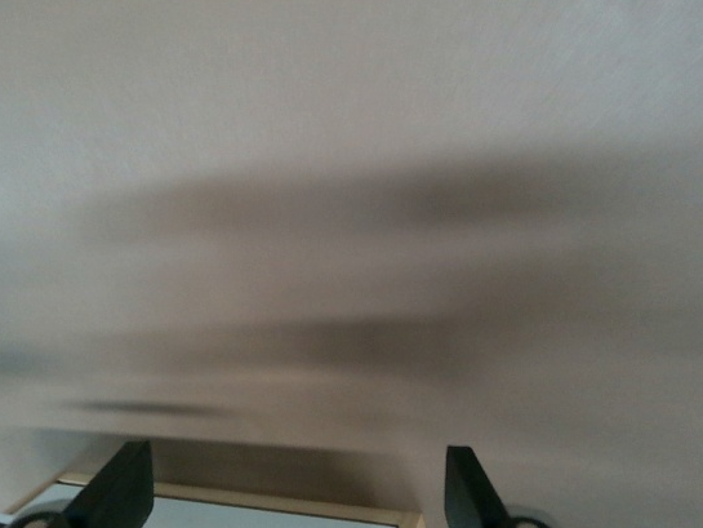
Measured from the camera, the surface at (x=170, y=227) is 30.8 cm away.
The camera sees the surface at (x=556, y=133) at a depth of 21.8 cm.
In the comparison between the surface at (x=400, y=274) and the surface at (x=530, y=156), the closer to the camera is the surface at (x=530, y=156).
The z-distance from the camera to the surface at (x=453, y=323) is 25.9 cm.
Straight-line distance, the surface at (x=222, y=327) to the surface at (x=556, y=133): 21.9 cm.
